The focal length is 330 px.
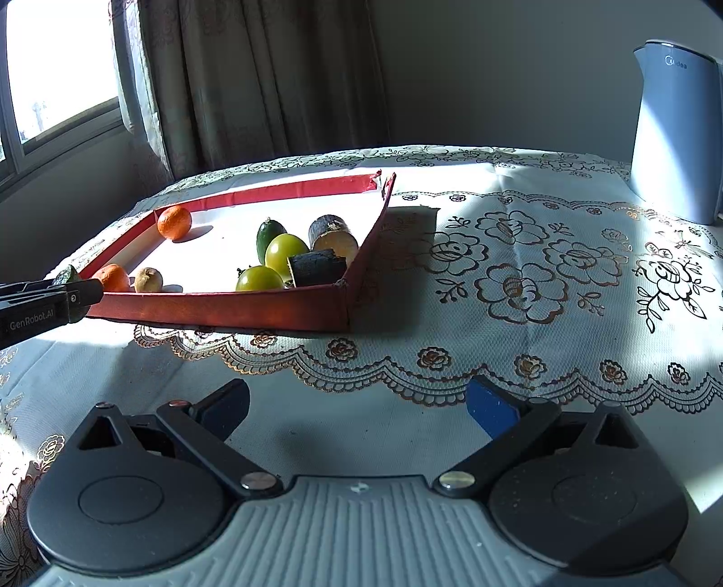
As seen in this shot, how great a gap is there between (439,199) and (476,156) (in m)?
0.20

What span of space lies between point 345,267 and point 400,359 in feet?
0.22

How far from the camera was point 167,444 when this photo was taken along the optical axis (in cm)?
7.6

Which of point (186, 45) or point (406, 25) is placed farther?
point (406, 25)

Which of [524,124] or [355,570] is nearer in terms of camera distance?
[355,570]

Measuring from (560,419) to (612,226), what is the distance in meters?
0.30

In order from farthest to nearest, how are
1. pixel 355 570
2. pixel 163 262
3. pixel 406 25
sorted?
pixel 406 25
pixel 163 262
pixel 355 570

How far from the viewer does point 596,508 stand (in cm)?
3.9

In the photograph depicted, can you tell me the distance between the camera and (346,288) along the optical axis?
0.20m

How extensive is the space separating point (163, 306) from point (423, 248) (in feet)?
0.68

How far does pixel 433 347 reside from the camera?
0.611 ft

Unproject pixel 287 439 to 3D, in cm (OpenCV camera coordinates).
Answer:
(-3.4, 6.7, 15.3)

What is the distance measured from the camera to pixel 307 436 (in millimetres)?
153

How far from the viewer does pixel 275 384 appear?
18.2 cm

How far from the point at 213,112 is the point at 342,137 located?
541 mm

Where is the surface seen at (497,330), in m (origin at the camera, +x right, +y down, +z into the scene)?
(0.083, 0.017, 0.188)

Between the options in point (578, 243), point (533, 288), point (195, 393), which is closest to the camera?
point (195, 393)

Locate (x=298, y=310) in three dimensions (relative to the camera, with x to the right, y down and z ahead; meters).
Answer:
(-0.035, 0.006, 0.198)

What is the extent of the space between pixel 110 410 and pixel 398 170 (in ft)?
1.50

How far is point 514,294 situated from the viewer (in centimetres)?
21.0

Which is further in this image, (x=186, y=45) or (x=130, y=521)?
(x=186, y=45)

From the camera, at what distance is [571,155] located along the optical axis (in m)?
0.48

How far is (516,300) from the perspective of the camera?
0.20 meters
